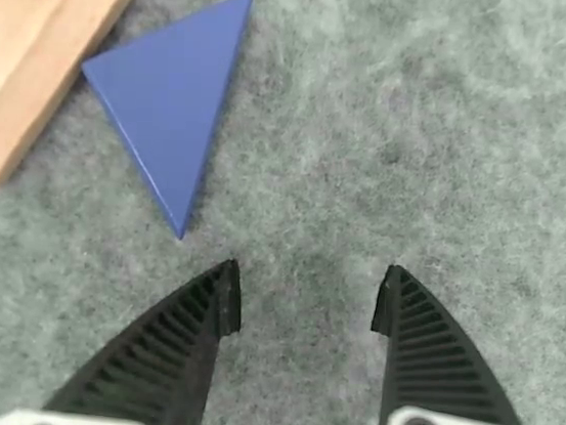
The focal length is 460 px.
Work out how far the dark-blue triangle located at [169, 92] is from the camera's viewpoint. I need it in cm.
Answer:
11.1 cm
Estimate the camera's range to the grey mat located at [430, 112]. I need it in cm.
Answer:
14.1 cm
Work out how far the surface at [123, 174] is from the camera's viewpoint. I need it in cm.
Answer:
12.0 cm
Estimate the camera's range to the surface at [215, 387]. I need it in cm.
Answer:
12.9 cm
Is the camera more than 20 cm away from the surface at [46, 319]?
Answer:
No
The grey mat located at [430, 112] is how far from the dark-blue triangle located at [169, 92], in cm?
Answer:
7.8 cm
